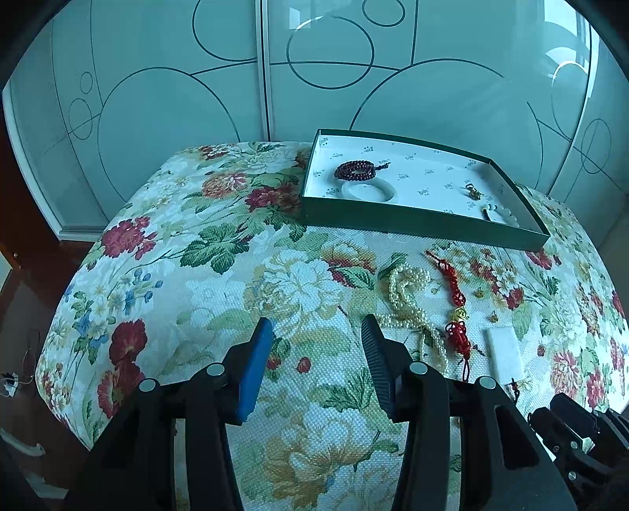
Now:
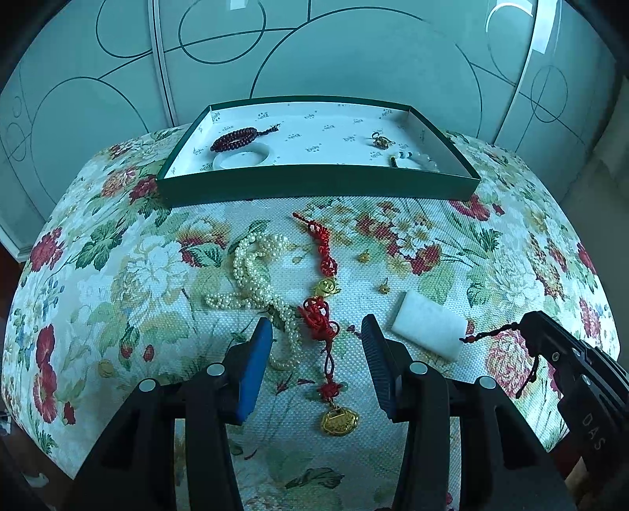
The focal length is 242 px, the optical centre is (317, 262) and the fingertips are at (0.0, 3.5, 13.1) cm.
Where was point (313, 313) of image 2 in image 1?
[457, 334]
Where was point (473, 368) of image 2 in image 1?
[544, 381]
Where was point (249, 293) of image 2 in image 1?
[410, 315]
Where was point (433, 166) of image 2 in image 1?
[513, 220]
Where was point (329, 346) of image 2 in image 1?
[467, 359]
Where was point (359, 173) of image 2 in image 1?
[470, 224]
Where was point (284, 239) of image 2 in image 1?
[427, 273]
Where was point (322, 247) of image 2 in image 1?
[454, 283]
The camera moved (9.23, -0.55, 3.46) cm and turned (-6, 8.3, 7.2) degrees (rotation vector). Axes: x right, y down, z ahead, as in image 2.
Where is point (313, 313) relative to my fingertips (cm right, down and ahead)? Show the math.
Same point in image 1: (457, 334)
Lens distortion: too large to triangulate
Depth: about 14.1 cm
Right of the camera = (x - centre x) * depth / focal length = (313 - 317) * 14.1 / 242 = -0.2 cm
Down from the camera = (y - centre y) * depth / focal length = (313 - 262) * 14.1 / 242 = 3.0 cm
From the fingertips = (right, down, depth) - fingertips = (-0.2, 3.0, 14.1) - (0.0, 3.5, 13.1) = (-0.2, -0.5, 1.0) cm
Between the fingers? maybe
